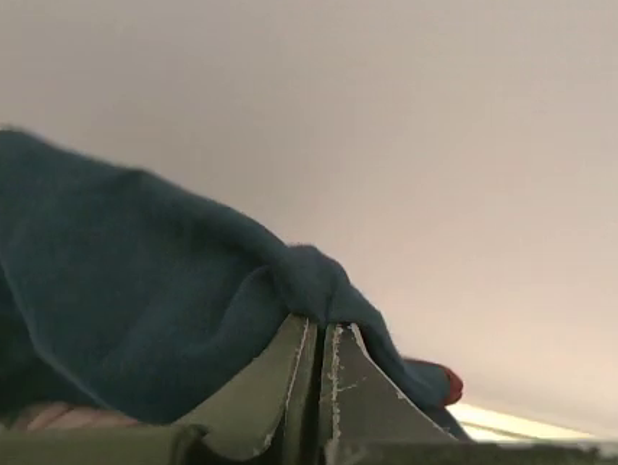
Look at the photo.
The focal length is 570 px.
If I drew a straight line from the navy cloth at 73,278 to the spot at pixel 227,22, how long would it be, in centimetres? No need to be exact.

Around 25 cm, point to point.

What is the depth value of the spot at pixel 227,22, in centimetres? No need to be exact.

Its depth is about 37 cm.

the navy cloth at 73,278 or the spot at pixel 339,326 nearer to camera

It's the spot at pixel 339,326.

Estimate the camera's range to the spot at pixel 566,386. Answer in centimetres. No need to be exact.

Somewhere near 61 cm.

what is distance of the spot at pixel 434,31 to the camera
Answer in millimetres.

347 mm or so.

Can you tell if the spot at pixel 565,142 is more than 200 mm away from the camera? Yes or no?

Yes

